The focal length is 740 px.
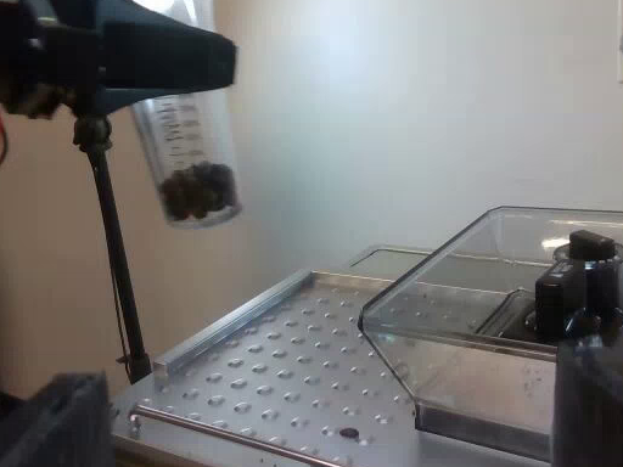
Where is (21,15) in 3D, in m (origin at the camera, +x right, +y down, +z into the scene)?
(-0.116, -0.087, 0.303)

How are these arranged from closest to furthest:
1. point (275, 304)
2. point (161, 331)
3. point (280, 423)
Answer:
point (280, 423), point (275, 304), point (161, 331)

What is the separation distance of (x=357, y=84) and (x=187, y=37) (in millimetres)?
969

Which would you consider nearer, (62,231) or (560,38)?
(560,38)

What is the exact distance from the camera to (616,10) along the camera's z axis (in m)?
1.018

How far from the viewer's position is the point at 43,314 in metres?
1.990

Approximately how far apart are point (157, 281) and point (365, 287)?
125.2 centimetres

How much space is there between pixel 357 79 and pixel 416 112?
0.122m

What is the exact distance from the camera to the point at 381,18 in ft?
3.993

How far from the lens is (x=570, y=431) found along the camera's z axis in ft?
0.332

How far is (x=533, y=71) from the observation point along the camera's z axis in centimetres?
110.6

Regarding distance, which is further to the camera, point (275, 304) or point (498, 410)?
point (275, 304)

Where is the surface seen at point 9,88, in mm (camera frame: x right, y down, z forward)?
(-125, -60, 314)

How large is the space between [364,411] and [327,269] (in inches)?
7.48

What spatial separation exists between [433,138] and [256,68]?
1.223 feet

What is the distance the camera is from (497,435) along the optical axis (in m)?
0.308

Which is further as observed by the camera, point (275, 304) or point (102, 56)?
point (275, 304)

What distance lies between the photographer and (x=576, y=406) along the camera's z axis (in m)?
0.099

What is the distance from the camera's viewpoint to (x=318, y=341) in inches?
17.34

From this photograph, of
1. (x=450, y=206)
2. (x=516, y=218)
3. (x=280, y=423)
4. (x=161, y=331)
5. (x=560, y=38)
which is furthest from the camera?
(x=161, y=331)

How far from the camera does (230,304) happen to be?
160.0cm

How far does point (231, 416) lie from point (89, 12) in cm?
20.1

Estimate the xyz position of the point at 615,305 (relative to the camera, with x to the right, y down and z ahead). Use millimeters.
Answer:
(145, 35, 355)
